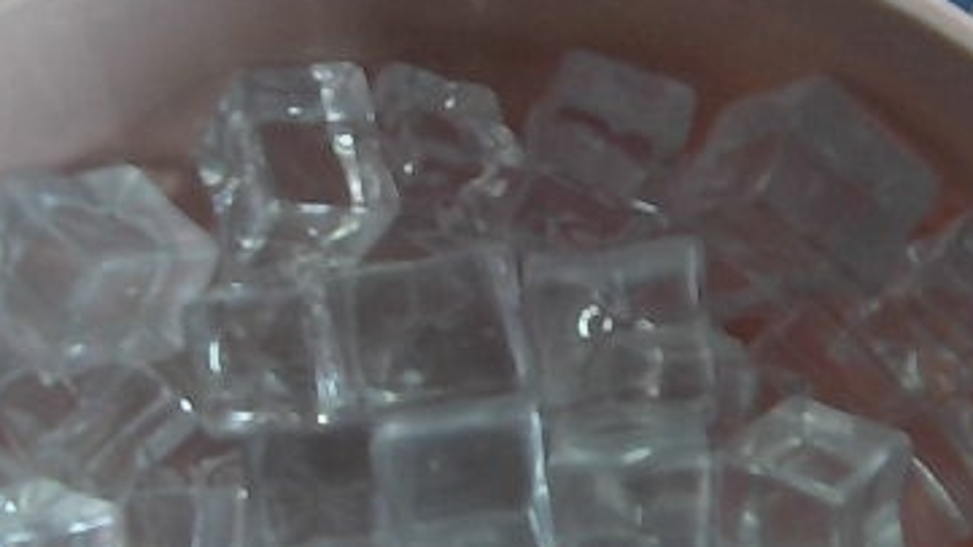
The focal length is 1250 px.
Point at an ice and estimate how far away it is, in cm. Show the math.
Position in the image: (82, 268)
Edges: (11, 346), (155, 189)
Apparent span = √((155 − 11)² + (346 − 189)²) = 213 px
True span ≈ 2.8 cm
Depth = focal length × true span / apparent span = 1250 × 2.8 / 213 = 16.4 cm
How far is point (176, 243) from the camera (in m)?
0.17
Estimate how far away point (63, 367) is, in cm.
16.3
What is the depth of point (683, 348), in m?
0.17
